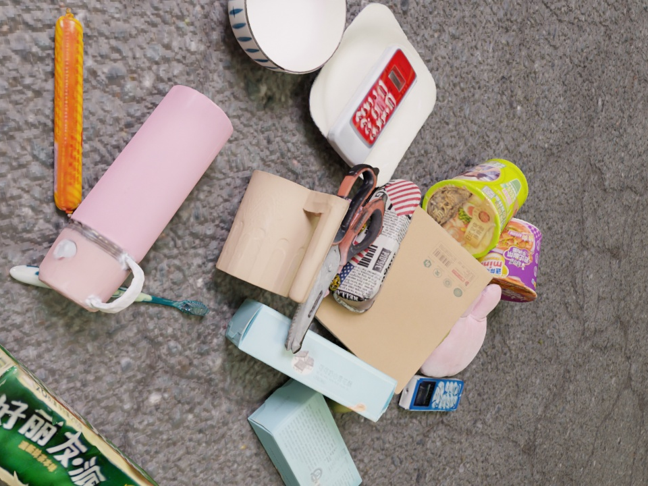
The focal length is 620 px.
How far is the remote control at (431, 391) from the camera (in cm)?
89.8
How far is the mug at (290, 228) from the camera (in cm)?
60.1
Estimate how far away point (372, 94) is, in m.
0.682
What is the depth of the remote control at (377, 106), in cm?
66.9
